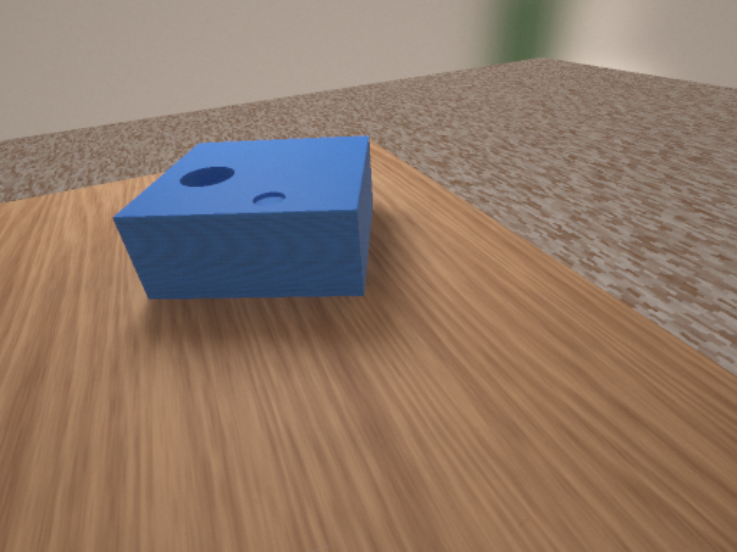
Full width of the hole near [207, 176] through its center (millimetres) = 42
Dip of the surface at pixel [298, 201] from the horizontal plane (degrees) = 0
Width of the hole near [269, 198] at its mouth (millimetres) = 23
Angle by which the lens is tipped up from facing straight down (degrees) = 55
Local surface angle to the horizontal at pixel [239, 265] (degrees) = 90
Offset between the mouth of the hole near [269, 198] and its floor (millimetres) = 4
